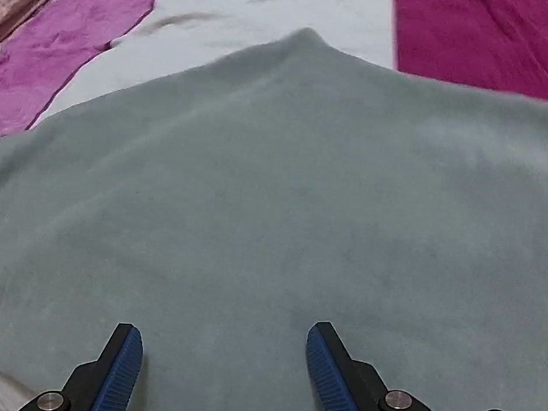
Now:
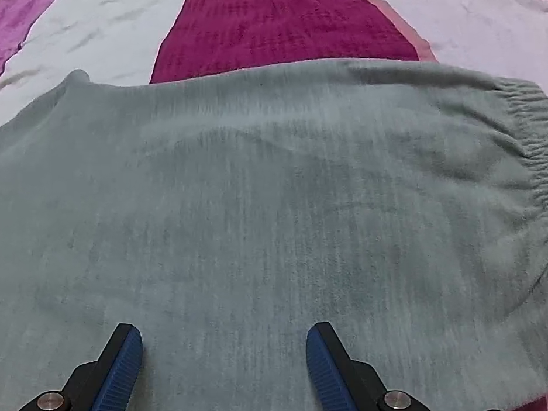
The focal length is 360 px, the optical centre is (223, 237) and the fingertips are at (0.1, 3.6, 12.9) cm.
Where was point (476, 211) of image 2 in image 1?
out of view
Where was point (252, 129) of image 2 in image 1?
[534, 169]
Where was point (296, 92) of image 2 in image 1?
out of view
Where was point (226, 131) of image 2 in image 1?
[510, 162]
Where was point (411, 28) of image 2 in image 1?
out of view
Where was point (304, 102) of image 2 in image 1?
out of view
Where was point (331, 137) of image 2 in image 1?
out of view
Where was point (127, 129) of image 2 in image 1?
[399, 121]
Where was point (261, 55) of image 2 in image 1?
[512, 78]
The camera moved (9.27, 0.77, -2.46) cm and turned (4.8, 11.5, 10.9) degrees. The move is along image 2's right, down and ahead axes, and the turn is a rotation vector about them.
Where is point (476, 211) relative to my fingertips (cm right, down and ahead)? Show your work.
Same point in image 1: out of view, so can't triangulate
Depth ≈ 11.5 cm
Right of the camera ≈ 9.9 cm
Down from the camera ≈ -1.0 cm
From the fingertips = (right, down, depth) − fingertips = (9.9, -1.0, 11.5) − (0.1, 3.6, 12.9) = (9.8, -4.6, -1.4) cm
Would the fingertips close on that exact spot? no
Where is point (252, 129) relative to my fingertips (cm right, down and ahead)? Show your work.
Same point in image 1: (534, 169)
Lens distortion: too large to triangulate
Depth ≈ 15.7 cm
Right of the camera ≈ 1.3 cm
Down from the camera ≈ -4.9 cm
From the fingertips = (right, down, depth) − fingertips = (1.3, -4.9, 15.7) − (0.1, 3.6, 12.9) = (1.2, -8.5, 2.8) cm
Would the fingertips close on that exact spot? no
